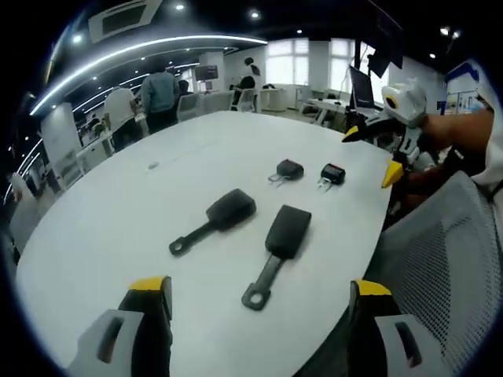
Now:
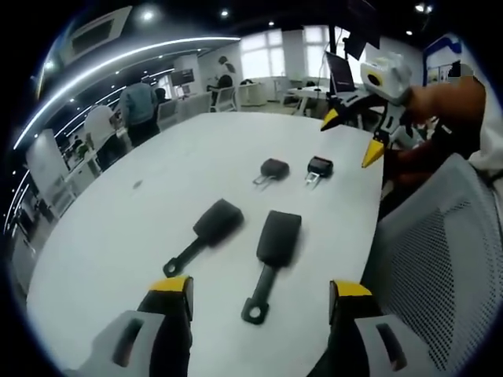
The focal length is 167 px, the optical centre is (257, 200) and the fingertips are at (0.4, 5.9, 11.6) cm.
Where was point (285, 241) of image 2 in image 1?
[293, 235]
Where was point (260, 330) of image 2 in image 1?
[259, 316]
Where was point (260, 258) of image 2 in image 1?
[268, 247]
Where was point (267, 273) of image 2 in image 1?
[273, 263]
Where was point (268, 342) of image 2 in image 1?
[266, 329]
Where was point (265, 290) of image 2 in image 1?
[269, 278]
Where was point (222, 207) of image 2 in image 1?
[237, 196]
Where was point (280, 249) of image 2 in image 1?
[289, 239]
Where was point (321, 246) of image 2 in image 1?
[326, 244]
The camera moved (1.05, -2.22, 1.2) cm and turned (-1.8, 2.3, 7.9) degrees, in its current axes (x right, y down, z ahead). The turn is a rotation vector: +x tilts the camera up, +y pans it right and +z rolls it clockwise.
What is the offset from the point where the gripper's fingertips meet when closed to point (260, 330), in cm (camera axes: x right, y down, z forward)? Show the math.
Match in image 1: (259, 316)
Lens distortion: too large to triangulate
Depth by eye ≈ 15.1 cm
Right of the camera ≈ 0.3 cm
Down from the camera ≈ 15.1 cm
Offset = (right, down, depth) - fingertips = (0.3, 15.1, 15.1) - (0.4, 5.9, 11.6) = (-0.1, 9.2, 3.5) cm
Between the fingers? no
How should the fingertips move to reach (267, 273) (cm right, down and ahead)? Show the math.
Match in image 1: (273, 263)
Lens distortion: too large to triangulate
Depth by eye ≈ 20.0 cm
Right of the camera ≈ 1.3 cm
Down from the camera ≈ 9.5 cm
Offset = (right, down, depth) - fingertips = (1.3, 9.5, 20.0) - (0.4, 5.9, 11.6) = (0.9, 3.6, 8.4) cm
Between the fingers? no
